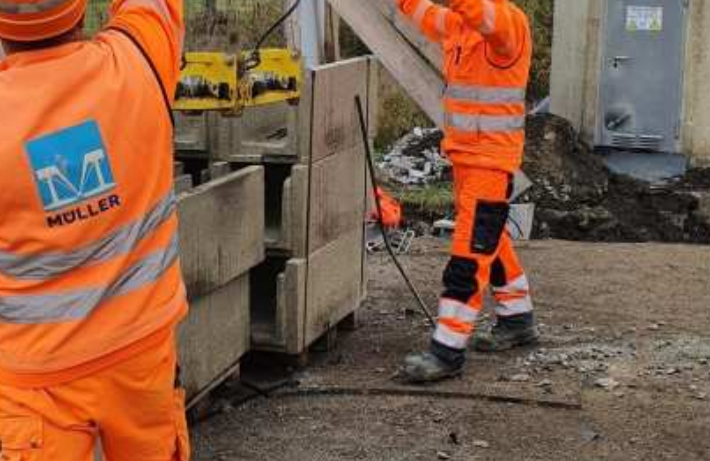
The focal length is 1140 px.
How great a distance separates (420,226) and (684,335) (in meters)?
3.56

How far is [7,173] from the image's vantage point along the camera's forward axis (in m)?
2.69

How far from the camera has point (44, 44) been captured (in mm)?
2808

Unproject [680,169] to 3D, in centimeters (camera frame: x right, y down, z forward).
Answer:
(309, -59, 1121)

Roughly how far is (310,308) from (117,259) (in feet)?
10.4

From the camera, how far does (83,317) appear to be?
9.24ft

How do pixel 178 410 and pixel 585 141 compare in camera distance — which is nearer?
pixel 178 410

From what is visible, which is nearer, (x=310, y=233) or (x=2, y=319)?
(x=2, y=319)

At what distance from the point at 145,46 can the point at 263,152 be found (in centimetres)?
287

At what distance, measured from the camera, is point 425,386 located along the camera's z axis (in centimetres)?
594

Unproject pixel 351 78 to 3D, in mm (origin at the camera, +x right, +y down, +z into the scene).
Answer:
(-19, -838, 6259)

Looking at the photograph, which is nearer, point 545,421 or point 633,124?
point 545,421

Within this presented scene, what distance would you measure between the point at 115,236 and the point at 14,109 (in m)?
0.41

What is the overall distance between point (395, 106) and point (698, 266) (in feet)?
20.8

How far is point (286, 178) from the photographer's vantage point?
6.20 metres

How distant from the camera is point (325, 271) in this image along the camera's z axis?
6146 mm

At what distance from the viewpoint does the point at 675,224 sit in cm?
1068

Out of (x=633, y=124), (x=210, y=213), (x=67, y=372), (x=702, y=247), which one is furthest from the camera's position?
(x=633, y=124)

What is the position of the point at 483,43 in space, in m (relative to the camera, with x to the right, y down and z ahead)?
(0.67, -0.98, 6.01)

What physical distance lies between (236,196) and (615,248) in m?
4.70

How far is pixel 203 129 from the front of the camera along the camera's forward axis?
5.91 m

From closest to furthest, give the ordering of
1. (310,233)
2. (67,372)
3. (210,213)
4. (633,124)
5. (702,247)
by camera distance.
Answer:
(67,372)
(210,213)
(310,233)
(702,247)
(633,124)

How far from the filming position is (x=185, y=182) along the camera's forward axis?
507cm
